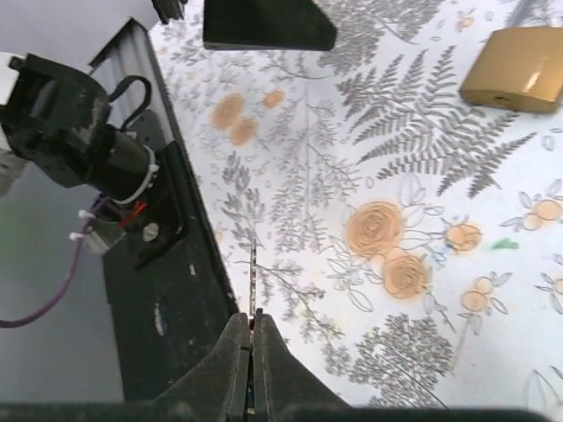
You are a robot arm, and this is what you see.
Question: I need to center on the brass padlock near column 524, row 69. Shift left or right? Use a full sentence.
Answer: The lateral correction needed for the brass padlock near column 524, row 69 is to the right.

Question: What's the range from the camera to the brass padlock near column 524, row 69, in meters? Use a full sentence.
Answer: The brass padlock near column 524, row 69 has a depth from the camera of 0.259 m.

